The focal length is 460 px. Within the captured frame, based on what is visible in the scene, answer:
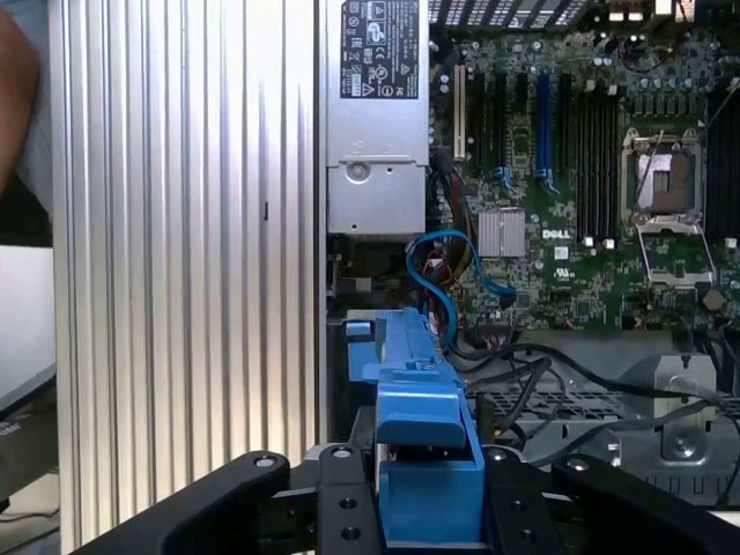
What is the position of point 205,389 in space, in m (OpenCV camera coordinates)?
(-0.162, 0.104, 0.451)

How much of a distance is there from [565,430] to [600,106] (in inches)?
11.67

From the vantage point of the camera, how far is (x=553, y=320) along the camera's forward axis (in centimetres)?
44.1

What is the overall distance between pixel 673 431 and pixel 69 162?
60.0 cm

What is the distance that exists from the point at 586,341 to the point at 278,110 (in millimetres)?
382

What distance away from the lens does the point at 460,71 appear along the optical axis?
417mm

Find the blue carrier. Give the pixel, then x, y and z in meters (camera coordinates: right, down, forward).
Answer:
(422, 464), at (0.013, 0.043, 0.108)

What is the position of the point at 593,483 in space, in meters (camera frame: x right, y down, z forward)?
(0.051, 0.046, 0.104)

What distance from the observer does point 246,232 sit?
453 millimetres

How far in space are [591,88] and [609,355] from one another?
256 mm

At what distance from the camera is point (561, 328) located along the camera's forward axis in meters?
0.44

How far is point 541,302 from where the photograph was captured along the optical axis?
1.445 feet

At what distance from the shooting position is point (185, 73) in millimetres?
446

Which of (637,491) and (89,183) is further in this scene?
(89,183)

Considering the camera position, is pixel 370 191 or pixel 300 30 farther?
pixel 300 30

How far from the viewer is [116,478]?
17.90 inches

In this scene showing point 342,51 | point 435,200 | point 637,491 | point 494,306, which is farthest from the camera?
point 494,306

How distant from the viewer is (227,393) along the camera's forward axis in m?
0.45
